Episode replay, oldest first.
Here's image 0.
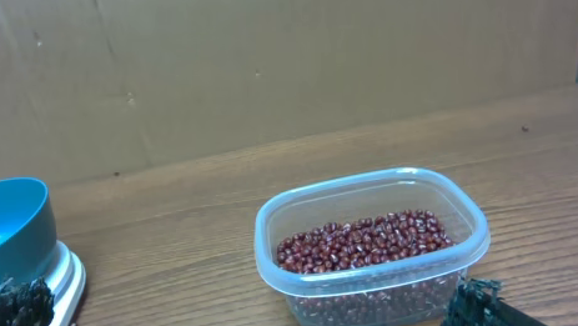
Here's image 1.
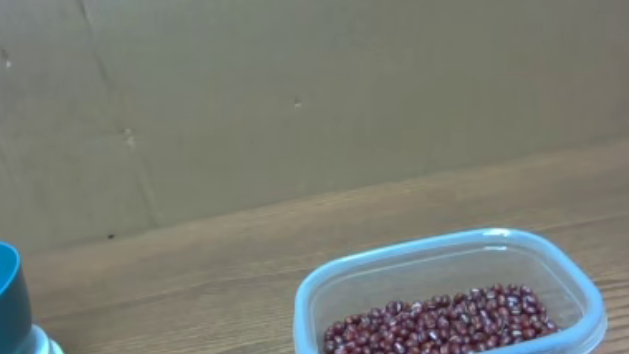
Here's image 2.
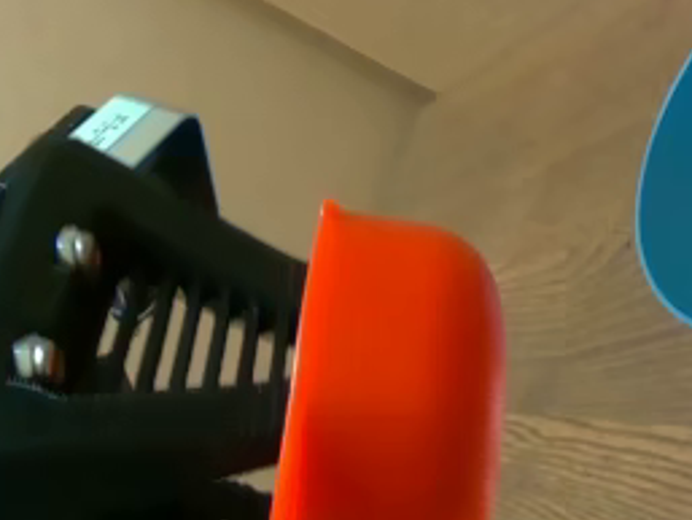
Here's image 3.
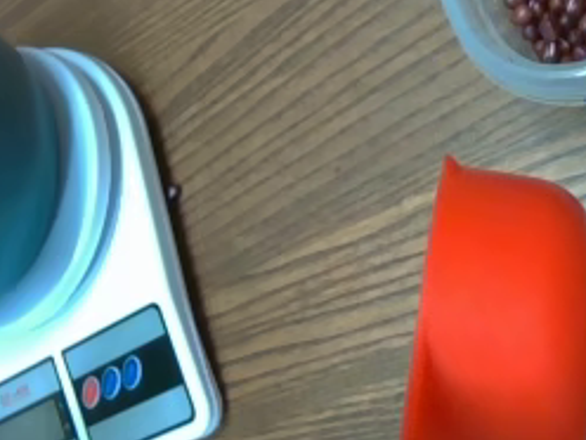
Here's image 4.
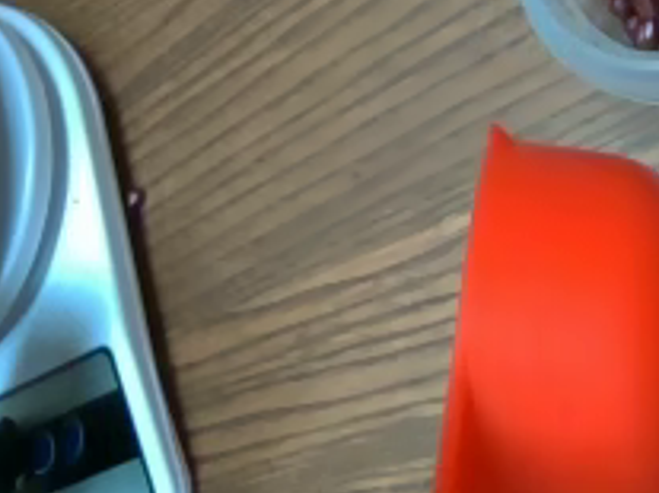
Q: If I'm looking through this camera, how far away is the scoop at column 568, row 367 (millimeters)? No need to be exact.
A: approx. 114 mm
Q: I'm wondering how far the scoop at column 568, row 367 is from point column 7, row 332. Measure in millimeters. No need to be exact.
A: approx. 301 mm
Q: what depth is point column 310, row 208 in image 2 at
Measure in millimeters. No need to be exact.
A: approx. 1035 mm
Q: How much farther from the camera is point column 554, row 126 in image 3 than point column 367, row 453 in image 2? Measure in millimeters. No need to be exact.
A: 165 mm
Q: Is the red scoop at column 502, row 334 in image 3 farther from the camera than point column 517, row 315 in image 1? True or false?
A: false
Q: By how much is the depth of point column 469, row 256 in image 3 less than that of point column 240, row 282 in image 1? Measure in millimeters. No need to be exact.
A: 372 mm
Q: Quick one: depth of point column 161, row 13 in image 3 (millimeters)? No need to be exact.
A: approx. 410 mm
